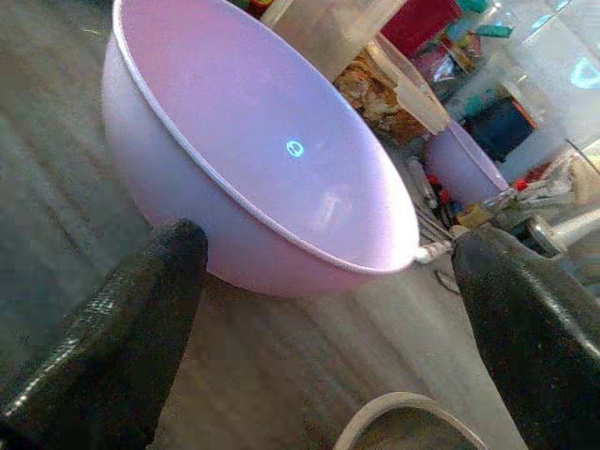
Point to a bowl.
<262, 160>
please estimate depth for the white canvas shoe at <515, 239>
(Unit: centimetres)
No white canvas shoe visible
